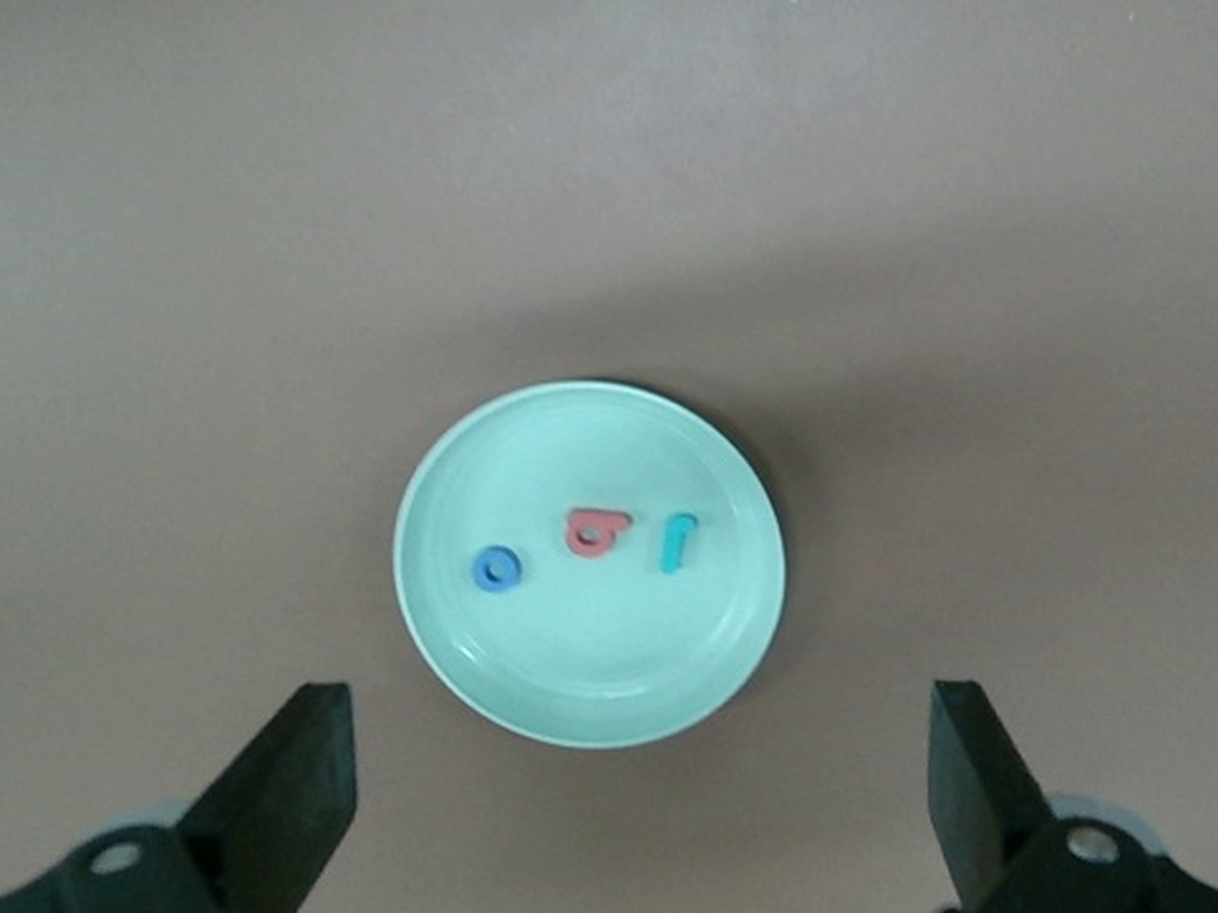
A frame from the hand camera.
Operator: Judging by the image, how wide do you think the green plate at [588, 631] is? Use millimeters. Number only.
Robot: 198
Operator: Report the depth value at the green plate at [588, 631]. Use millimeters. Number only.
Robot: 526
